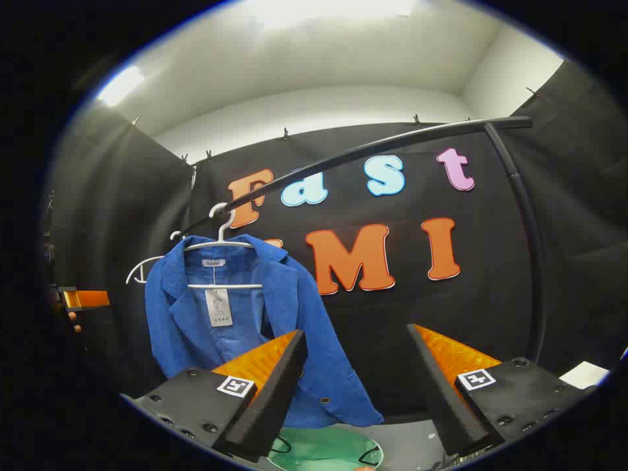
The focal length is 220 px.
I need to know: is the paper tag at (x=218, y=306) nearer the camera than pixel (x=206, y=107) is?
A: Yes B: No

A

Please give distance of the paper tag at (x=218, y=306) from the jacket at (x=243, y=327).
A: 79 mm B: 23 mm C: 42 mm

A

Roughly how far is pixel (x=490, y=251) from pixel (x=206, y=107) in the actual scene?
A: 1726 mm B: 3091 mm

B

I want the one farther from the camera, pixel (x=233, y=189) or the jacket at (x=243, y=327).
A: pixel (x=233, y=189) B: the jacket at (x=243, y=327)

A

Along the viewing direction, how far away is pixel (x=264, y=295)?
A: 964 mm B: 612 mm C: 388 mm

C

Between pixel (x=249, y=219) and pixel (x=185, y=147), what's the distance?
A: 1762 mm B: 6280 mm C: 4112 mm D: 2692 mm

A

